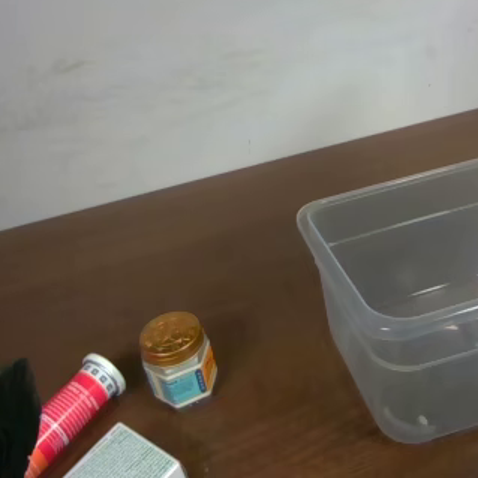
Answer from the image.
From the image, the width of the jar at (174, 342) is estimated at 4.1cm.
The maximum extent of the jar at (174, 342) is roughly 5.9cm.
The jar at (174, 342) appears at a camera distance of 29.5cm.
